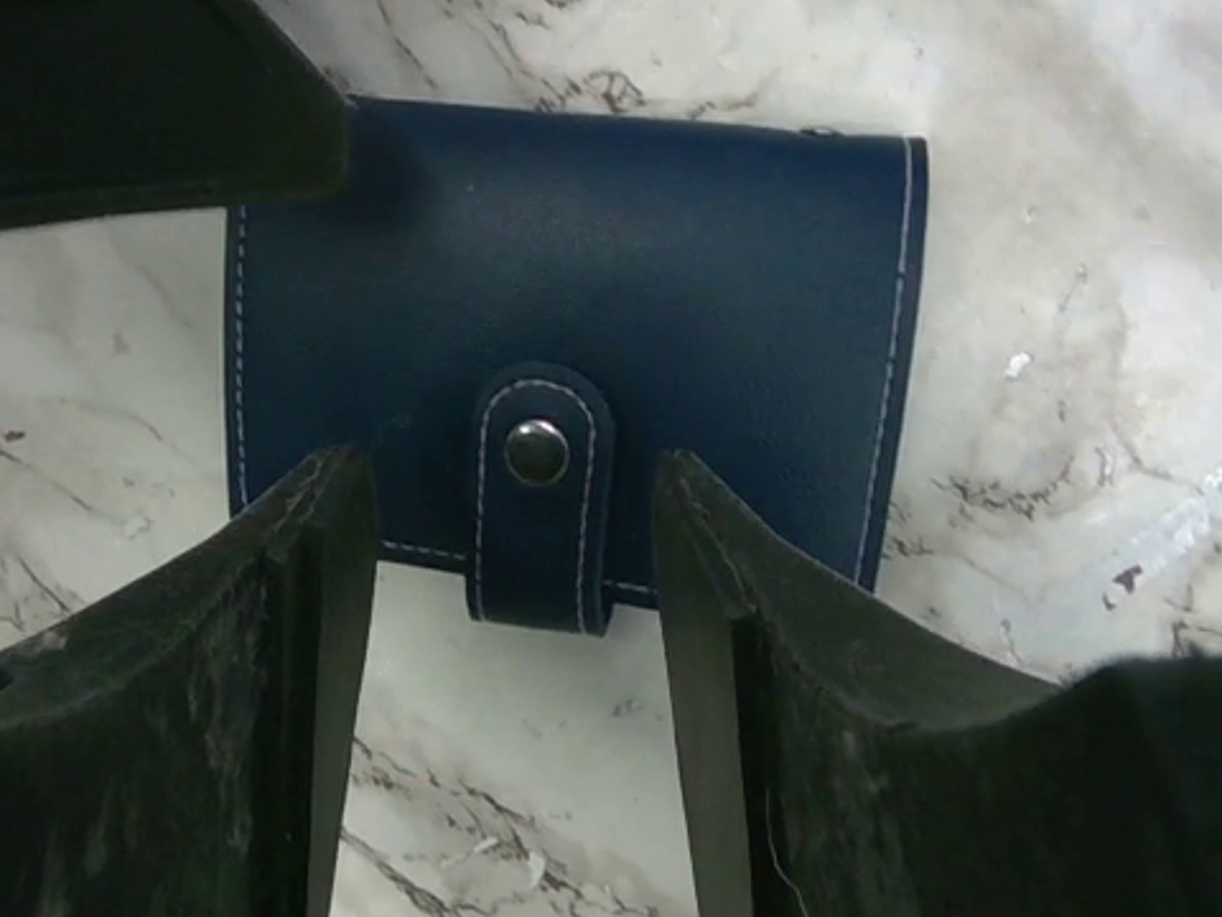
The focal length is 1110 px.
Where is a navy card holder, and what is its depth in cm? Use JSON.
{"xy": [576, 294], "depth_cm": 16.7}
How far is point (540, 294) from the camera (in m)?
0.167
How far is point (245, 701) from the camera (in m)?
0.091
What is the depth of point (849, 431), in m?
0.165
